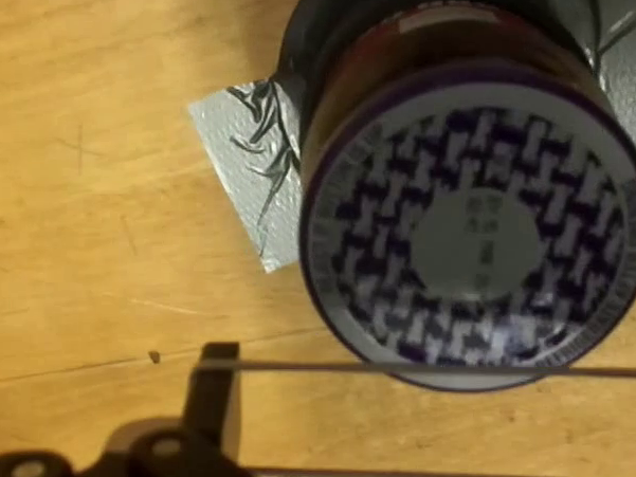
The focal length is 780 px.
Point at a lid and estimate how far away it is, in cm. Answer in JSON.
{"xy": [479, 221], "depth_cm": 14.5}
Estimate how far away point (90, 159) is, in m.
0.293
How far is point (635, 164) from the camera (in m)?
0.139
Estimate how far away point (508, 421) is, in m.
0.328
